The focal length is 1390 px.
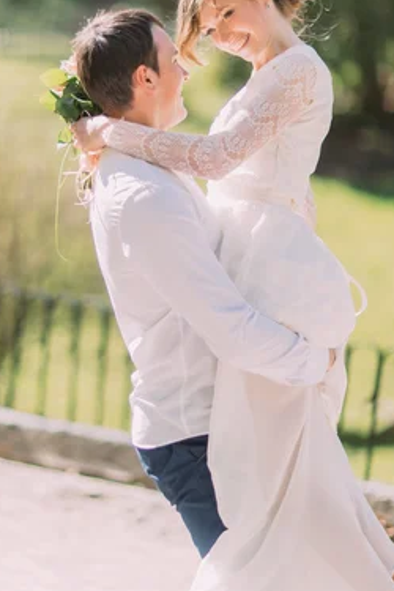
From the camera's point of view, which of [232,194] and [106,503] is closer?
[232,194]

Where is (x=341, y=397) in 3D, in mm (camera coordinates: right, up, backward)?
(340, -242, -3281)

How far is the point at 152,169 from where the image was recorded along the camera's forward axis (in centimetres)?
299

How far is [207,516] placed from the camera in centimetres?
310

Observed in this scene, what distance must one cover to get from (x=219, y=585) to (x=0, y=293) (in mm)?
5981

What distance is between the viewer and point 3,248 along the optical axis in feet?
30.0

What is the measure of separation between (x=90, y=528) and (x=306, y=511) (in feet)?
8.51

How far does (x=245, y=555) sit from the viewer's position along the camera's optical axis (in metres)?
3.04

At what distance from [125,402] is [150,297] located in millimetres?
7043

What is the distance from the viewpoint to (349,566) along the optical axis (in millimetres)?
3093

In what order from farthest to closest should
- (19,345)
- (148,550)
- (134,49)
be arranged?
(19,345) → (148,550) → (134,49)

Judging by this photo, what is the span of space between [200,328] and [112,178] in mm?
399

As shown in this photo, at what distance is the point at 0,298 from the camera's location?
893 cm

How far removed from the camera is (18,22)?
29.4m

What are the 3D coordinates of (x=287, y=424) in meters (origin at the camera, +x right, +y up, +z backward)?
(0.20, -0.29, -3.08)

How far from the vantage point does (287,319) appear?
3031 mm

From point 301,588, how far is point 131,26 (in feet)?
4.21

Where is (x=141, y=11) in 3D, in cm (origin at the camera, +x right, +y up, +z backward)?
(-12, 63, -305)

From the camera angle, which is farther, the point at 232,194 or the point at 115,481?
the point at 115,481

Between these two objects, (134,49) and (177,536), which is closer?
(134,49)

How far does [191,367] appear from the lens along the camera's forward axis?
3.05 m

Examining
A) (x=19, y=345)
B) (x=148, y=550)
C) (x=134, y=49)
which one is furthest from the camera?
(x=19, y=345)

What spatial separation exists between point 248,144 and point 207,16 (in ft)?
1.07
